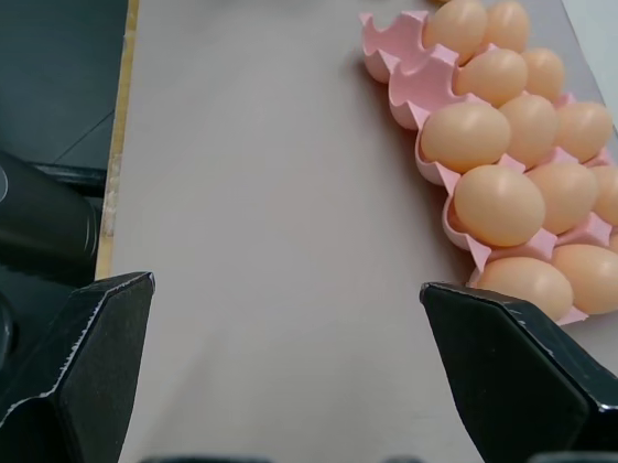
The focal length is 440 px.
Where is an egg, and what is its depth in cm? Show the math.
Pixel: (499, 206)
Endpoints: (499, 167), (499, 246)
Span in pixels = 246 − 167 = 79 px
Real span ≈ 4.2 cm
Distance = focal length × real span ÷ span in pixels = 440 × 4.2 ÷ 79 = 23.4 cm
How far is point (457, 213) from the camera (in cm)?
23.5
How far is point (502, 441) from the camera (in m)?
0.07
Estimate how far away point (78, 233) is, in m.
0.41
